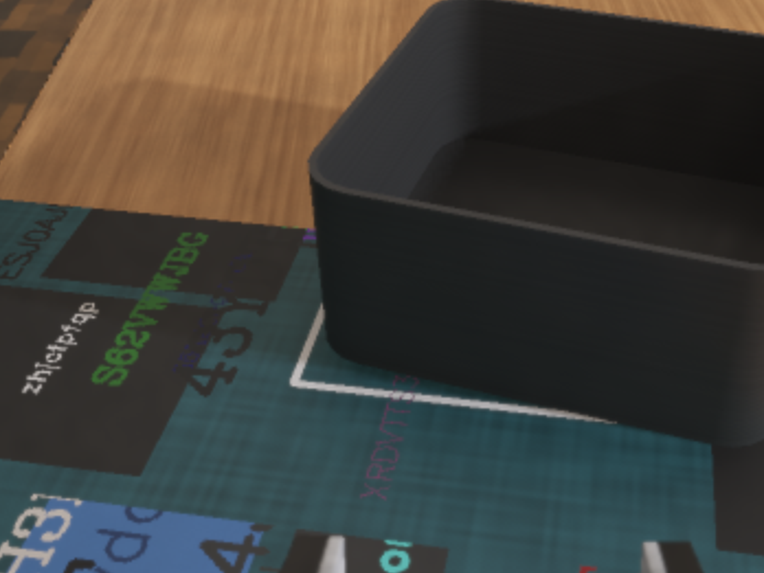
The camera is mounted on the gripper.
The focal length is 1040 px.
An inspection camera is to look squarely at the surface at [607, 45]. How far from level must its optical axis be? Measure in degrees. 0
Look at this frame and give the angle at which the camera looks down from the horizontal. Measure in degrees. 40
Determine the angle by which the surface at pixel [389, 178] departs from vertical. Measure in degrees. 0
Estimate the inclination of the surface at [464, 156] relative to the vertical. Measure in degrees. 90
